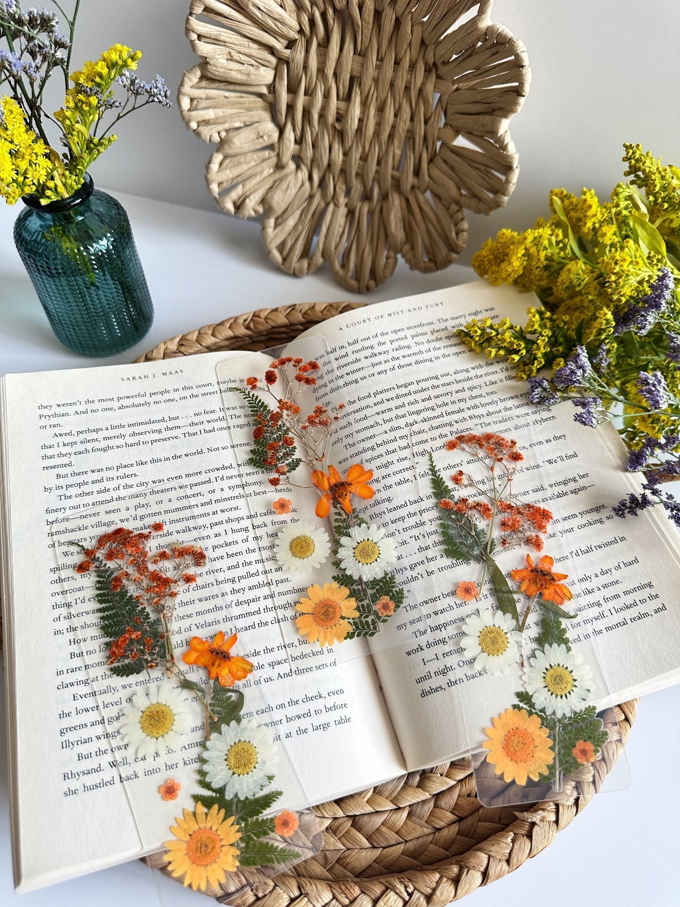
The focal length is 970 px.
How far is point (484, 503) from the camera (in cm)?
37.5
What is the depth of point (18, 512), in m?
0.369
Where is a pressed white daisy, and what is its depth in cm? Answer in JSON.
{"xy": [240, 758], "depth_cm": 33.1}
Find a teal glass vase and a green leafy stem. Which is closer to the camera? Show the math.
Teal glass vase: pixel (85, 270), depth: about 42.1 cm
Green leafy stem: pixel (471, 542), depth: about 36.4 cm
Depths: 36.4 < 42.1
Answer: green leafy stem
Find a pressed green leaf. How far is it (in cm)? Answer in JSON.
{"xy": [123, 619], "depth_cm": 34.9}
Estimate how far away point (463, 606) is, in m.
0.353
